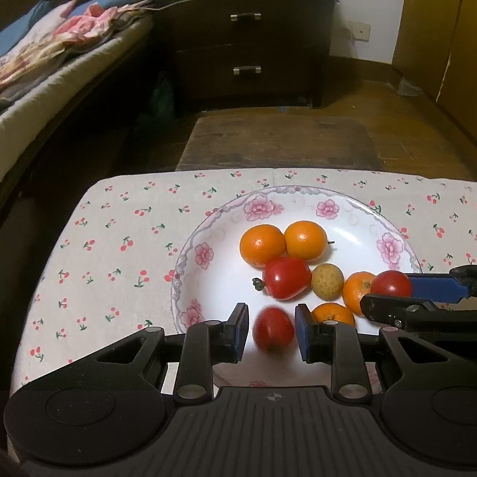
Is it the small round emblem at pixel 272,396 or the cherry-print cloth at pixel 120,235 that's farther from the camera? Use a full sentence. For the small round emblem at pixel 272,396 versus the cherry-print cloth at pixel 120,235, the deeper object is the cherry-print cloth.
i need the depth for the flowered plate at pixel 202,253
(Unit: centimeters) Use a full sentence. Measured from the camera, the flowered plate at pixel 202,253 is 20.9 centimeters away.
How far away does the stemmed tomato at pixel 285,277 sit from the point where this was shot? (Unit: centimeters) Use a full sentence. From where the picture was taken, the stemmed tomato at pixel 285,277 is about 19.2 centimeters away.
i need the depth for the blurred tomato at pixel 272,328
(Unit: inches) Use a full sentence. The blurred tomato at pixel 272,328 has a depth from the camera of 6.7 inches.
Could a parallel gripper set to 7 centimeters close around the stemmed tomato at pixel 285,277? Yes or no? yes
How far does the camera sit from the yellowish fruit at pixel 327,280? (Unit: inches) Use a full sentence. Along the camera's viewing axis, the yellowish fruit at pixel 327,280 is 7.7 inches out.
